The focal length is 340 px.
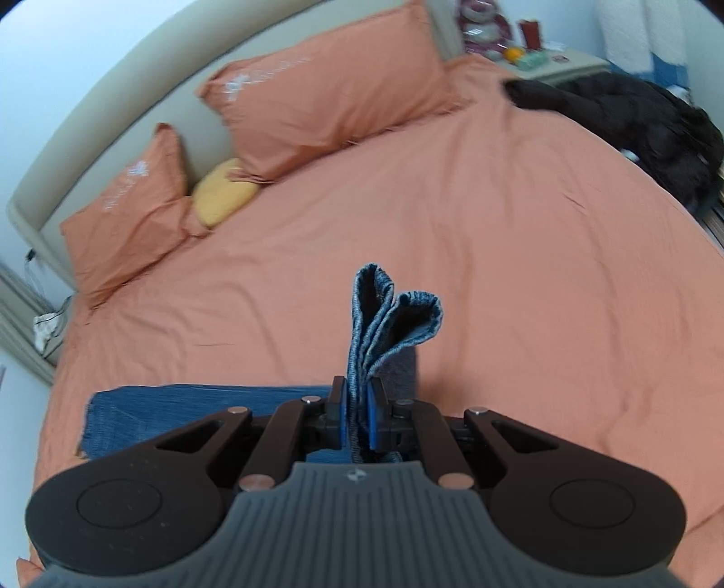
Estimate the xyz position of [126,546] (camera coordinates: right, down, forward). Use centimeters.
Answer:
(-3.7, 3.8, 3.2)

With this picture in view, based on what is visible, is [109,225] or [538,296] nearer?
[538,296]

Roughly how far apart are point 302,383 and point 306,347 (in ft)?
0.20

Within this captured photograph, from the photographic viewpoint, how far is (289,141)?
2.620 ft

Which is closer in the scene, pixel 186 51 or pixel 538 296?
pixel 538 296

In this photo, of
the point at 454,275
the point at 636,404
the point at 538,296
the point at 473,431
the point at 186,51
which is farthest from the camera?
the point at 186,51

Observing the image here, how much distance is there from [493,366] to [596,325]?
153mm

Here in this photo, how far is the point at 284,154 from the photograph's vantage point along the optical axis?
820mm

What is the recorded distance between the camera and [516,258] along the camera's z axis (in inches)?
18.25

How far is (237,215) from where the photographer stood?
33.81 inches

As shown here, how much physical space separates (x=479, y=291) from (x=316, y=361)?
26.4cm

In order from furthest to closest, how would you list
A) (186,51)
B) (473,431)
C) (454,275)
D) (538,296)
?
(186,51) > (454,275) > (538,296) > (473,431)

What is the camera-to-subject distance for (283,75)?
732mm

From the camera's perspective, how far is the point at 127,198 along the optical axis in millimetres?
837

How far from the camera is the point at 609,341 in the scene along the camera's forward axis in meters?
0.34

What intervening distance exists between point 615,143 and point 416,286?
2.223 feet

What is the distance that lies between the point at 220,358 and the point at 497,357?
0.48 meters

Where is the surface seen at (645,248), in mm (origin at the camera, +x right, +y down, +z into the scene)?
(438, -86, 372)

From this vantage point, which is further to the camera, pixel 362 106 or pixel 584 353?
pixel 362 106

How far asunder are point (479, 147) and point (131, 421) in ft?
3.12

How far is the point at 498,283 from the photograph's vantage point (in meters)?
0.45

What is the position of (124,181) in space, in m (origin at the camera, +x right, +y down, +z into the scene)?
(-0.768, -0.401, 0.837)

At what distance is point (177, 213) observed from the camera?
2.883 ft
